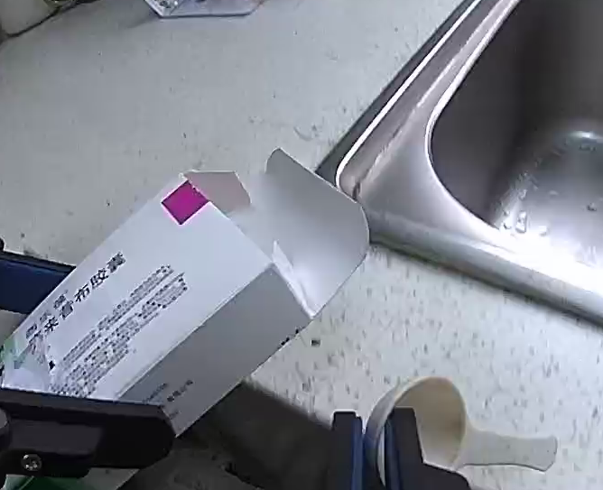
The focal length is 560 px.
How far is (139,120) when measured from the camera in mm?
410

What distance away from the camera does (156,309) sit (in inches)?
5.85

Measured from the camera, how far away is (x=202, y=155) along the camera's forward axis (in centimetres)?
35.4

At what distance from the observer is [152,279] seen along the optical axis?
0.503ft

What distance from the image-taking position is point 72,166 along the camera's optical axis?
39.2cm

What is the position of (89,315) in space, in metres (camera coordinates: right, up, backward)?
(-0.063, -0.020, -0.156)

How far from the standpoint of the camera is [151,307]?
5.88 inches

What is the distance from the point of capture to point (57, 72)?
1.673 feet

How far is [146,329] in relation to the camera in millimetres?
147

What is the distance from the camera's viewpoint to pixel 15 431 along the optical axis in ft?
0.331
